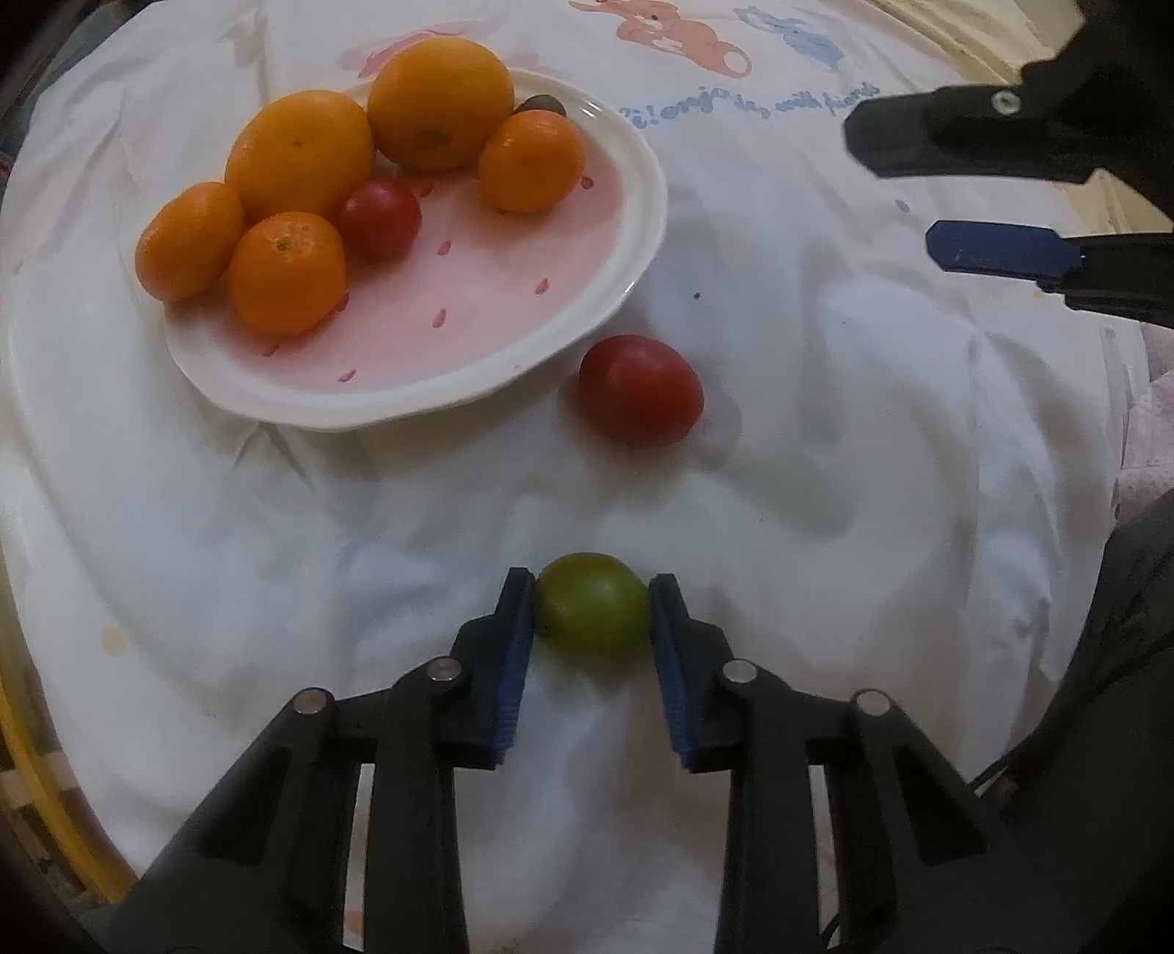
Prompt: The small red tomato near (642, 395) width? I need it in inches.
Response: ~1.5 inches

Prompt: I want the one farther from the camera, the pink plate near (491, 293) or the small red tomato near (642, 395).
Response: the pink plate

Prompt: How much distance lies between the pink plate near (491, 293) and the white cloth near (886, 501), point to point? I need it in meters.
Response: ~0.159 meters

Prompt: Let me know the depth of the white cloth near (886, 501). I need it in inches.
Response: ~5.3 inches

